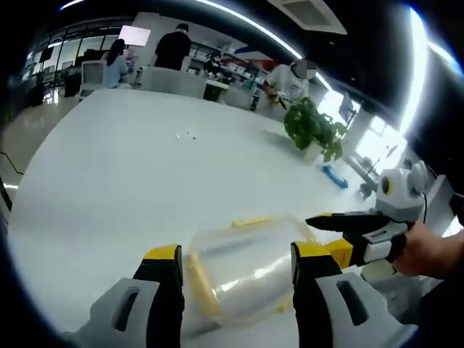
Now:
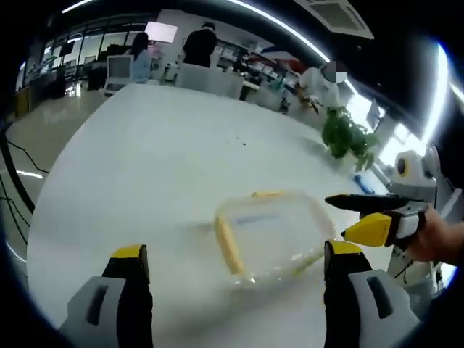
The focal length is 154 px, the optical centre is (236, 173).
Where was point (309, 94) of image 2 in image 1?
[277, 90]
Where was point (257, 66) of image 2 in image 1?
[230, 66]
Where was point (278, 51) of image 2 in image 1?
[252, 51]
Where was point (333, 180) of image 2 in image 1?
[296, 170]
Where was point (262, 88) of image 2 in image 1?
[233, 88]
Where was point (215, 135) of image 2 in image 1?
[167, 132]
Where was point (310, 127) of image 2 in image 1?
[278, 122]
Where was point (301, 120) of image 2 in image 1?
[269, 116]
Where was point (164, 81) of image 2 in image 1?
[137, 85]
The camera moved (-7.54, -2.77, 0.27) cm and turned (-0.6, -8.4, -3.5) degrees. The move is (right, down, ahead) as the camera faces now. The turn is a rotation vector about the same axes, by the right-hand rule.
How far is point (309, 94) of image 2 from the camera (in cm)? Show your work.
Same point in image 1: (277, 90)
Lens distortion: too large to triangulate
Depth ≈ 121.4 cm
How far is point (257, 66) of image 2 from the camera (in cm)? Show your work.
Same point in image 1: (230, 66)
Lens distortion: too large to triangulate
Depth ≈ 397.8 cm
